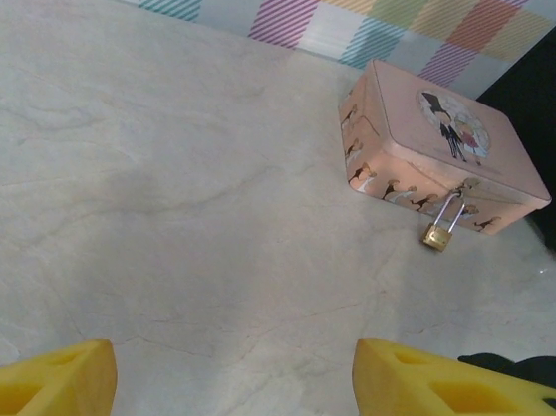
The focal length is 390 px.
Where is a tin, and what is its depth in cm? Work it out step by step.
Pixel: (435, 137)
Edge pixels: (340, 113), (549, 203)
Span in pixels = √((549 − 340)² + (203 − 113)²) = 228 px
Physical span ≈ 28.4 cm
Distance from the camera = focal length × physical span / span in pixels = 390 × 28.4 / 228 = 48.6 cm
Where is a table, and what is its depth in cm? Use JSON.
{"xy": [317, 262], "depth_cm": 40.9}
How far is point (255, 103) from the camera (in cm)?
52.4
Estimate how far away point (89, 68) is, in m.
0.45
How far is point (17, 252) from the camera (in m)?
0.31
